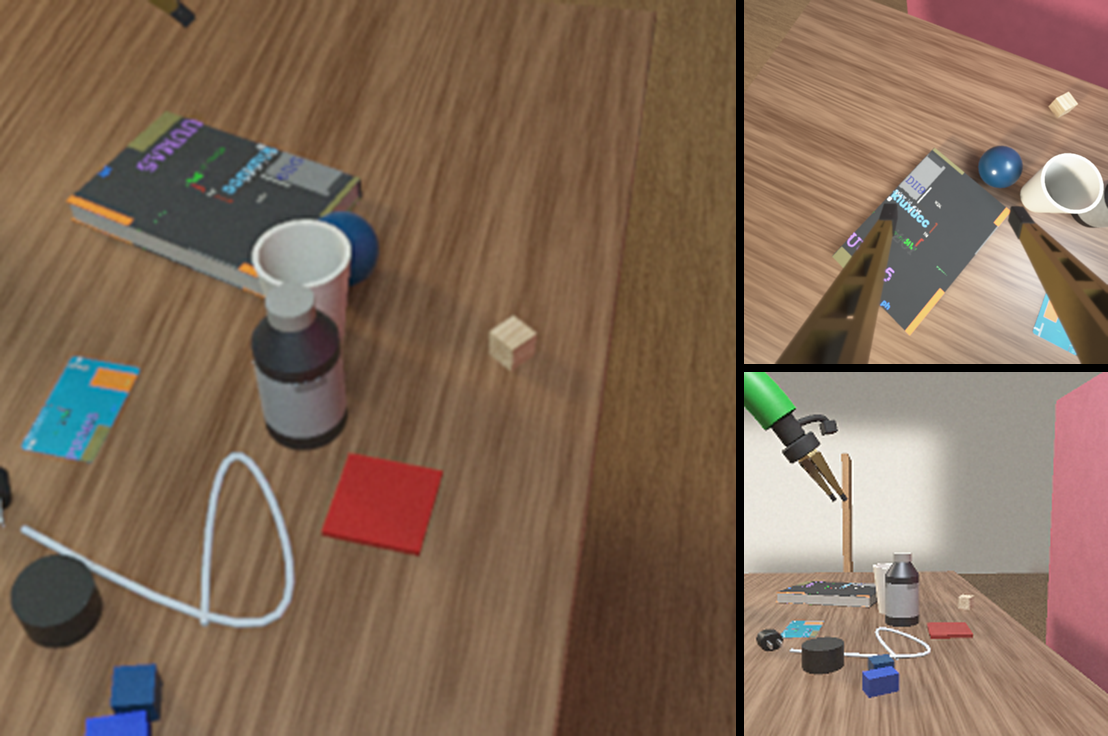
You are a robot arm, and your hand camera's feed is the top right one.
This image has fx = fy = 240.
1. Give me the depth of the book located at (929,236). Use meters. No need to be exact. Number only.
0.31
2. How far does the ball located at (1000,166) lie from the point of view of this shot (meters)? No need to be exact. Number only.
0.29
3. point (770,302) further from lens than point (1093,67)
no
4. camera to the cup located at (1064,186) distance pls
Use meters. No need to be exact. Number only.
0.31
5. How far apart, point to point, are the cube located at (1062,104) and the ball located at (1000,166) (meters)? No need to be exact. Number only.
0.15
